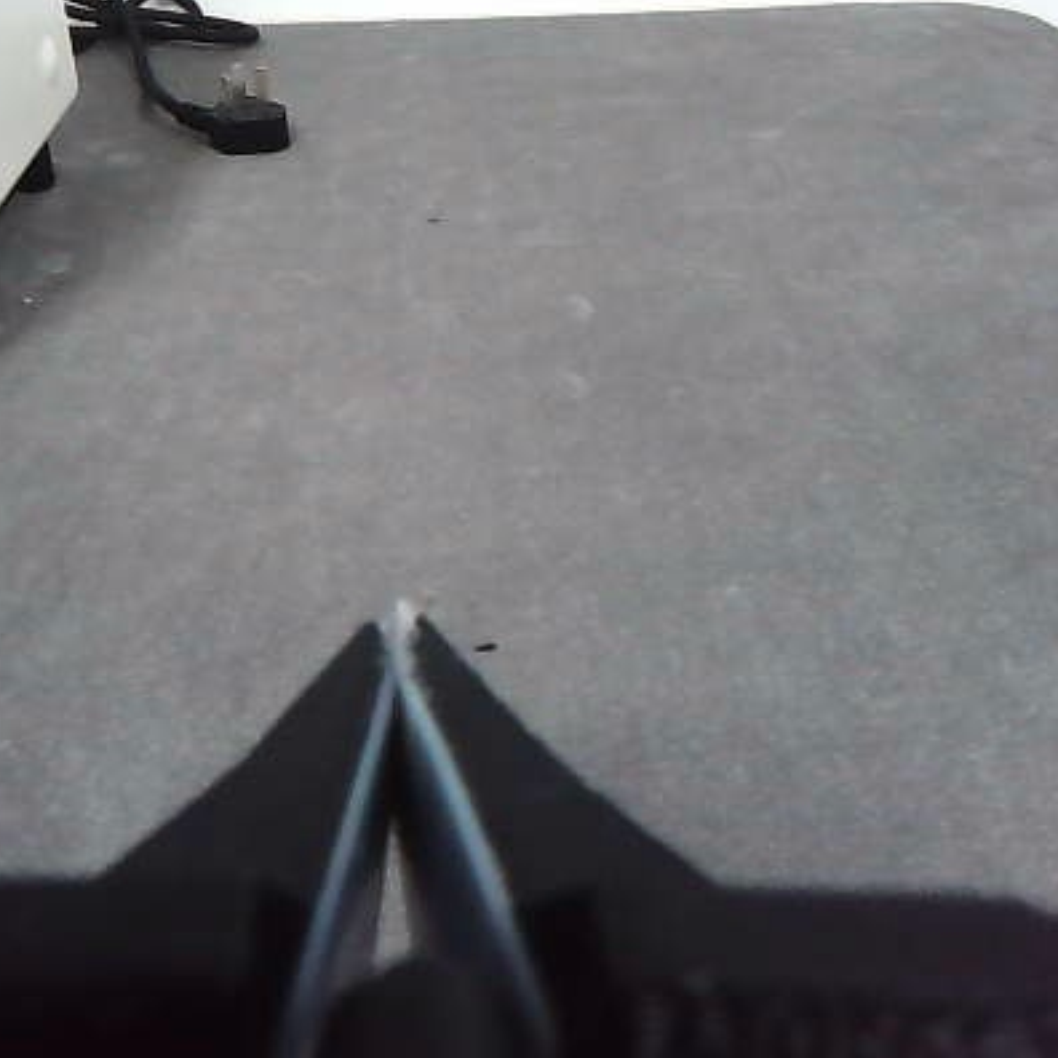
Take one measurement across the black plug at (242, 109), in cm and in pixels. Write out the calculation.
True size: about 3.4 cm
Endpoints: (212, 109), (284, 109)
Apparent size = 284 - 212 = 72 px
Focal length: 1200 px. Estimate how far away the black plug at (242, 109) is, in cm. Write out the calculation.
Distance = focal length * true size / apparent size = 1200 * 3.4 / 72 = 56.7 cm
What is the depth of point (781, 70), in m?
0.650
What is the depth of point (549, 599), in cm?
30.6
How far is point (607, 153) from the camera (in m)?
0.557
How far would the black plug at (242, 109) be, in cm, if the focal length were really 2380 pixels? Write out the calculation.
Distance = focal length * true size / apparent size = 2380 * 3.4 / 72 = 112.4 cm
